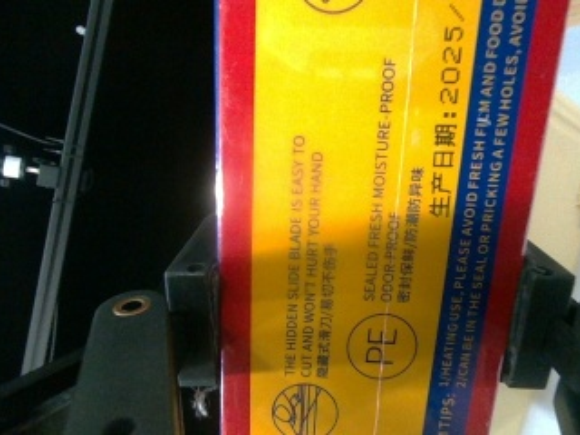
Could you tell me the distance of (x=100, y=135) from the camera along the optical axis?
2.877 ft

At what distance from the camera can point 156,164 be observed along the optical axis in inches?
38.40

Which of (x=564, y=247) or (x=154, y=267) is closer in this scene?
(x=564, y=247)

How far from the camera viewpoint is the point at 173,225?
102.6 cm

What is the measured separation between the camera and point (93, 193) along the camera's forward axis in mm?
895

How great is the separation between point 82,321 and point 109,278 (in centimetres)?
11.4

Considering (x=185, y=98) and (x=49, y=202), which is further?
(x=185, y=98)

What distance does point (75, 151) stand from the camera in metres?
0.849

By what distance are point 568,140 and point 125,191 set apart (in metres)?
0.903

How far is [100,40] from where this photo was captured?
83.0 cm

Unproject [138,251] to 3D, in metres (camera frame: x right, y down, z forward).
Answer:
(-0.372, 0.083, 0.992)

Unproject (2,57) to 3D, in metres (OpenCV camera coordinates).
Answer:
(-0.567, -0.318, 0.803)

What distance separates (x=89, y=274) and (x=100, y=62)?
0.470 metres

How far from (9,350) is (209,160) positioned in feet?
2.027

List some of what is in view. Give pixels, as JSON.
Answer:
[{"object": "box", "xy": [388, 218]}]

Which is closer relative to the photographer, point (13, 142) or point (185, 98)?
point (13, 142)

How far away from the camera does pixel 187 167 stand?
1016 millimetres

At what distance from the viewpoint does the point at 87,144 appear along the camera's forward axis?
0.866 meters
